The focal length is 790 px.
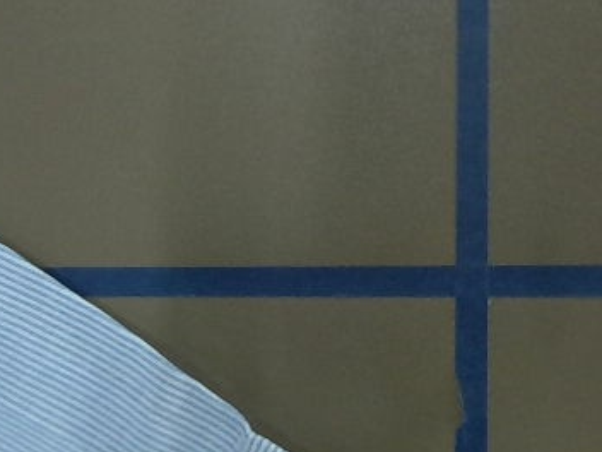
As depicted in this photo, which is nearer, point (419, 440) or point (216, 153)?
point (419, 440)

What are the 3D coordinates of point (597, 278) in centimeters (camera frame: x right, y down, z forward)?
(9.1, 1.6, 24.2)

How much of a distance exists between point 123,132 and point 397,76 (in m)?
0.093

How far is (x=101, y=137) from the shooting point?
10.70 inches

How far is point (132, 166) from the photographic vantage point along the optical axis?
26.9 centimetres

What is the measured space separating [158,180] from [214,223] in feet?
0.080

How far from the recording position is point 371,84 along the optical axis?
0.261 metres

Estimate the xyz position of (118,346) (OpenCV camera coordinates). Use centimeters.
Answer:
(-6.0, 4.0, 25.8)

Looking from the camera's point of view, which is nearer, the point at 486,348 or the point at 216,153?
the point at 486,348

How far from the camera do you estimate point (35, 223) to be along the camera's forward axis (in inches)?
10.68

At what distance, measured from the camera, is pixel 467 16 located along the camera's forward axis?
25.9 cm

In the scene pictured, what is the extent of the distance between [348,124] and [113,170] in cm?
8.0

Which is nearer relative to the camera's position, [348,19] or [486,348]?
[486,348]

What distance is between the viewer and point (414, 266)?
0.821 feet

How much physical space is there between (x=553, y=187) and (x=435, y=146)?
0.127ft

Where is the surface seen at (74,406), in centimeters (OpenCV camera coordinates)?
(-7.5, 6.0, 25.8)

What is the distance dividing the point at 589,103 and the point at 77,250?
0.172 meters

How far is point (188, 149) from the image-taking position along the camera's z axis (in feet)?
0.875

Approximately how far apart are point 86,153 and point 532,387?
16.5cm

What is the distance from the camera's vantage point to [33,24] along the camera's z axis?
28.1cm

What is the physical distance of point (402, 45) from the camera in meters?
0.261
